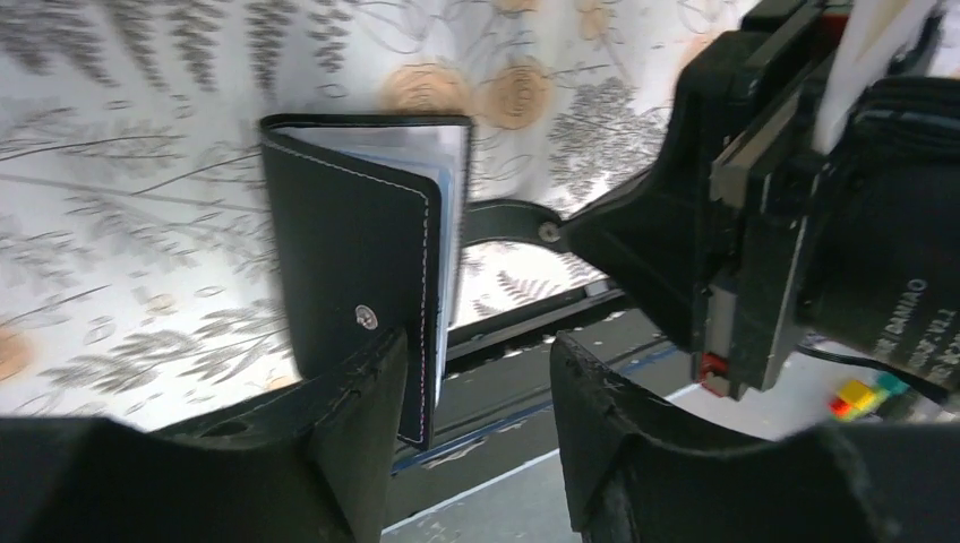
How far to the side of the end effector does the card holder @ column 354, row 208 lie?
Left by 0.035 m
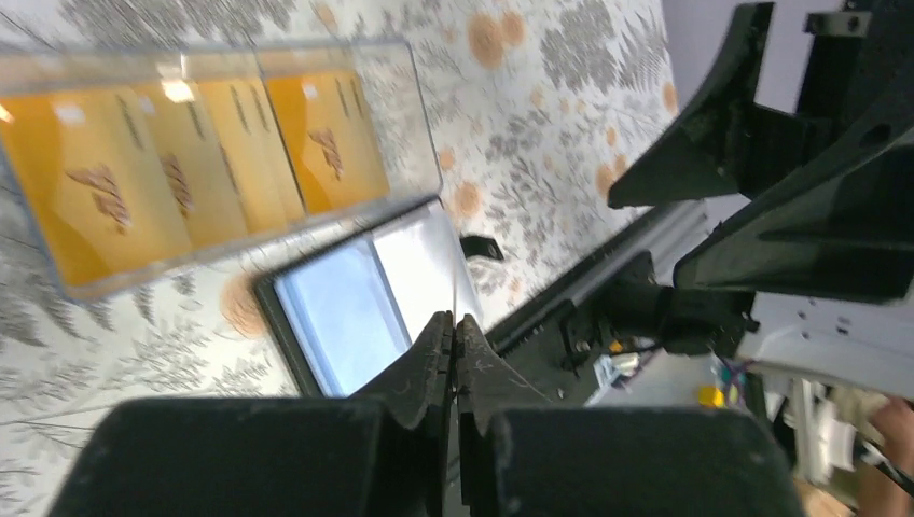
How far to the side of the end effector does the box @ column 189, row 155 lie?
Left by 0.139 m
